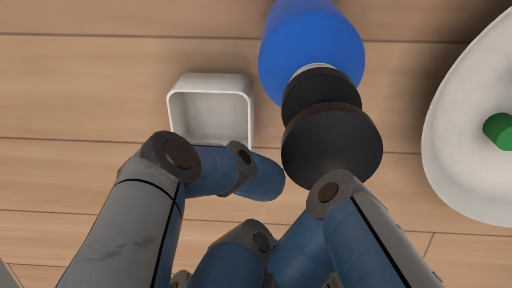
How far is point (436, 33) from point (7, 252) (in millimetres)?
644

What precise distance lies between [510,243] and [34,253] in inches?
26.64

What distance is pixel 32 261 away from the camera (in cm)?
50.2

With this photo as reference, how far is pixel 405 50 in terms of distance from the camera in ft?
0.954

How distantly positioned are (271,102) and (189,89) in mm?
91

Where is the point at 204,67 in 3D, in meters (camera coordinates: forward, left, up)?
(0.312, 0.051, 0.075)

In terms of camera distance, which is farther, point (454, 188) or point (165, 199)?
point (454, 188)

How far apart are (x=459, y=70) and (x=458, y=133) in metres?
0.070

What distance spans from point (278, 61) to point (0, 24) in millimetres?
294

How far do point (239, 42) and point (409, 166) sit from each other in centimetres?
23.1

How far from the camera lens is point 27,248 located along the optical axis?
0.485 metres

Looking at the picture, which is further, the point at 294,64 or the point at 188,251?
the point at 188,251

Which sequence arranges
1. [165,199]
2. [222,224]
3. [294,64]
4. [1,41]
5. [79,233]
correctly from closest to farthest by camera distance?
1. [165,199]
2. [294,64]
3. [1,41]
4. [222,224]
5. [79,233]

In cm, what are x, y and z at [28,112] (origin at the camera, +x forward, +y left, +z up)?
(35.4, 25.3, 3.5)

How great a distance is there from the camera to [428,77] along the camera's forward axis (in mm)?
303

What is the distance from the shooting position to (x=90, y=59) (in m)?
0.316

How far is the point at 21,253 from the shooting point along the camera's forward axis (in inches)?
19.41

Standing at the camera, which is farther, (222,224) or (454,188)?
(222,224)

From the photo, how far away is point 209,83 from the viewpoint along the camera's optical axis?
286mm

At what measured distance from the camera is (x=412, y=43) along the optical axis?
28.7 centimetres

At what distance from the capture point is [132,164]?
0.069 metres

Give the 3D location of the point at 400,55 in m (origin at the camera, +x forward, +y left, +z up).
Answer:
(0.293, -0.133, 0.082)

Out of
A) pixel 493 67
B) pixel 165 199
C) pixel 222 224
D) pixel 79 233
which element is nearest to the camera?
pixel 165 199
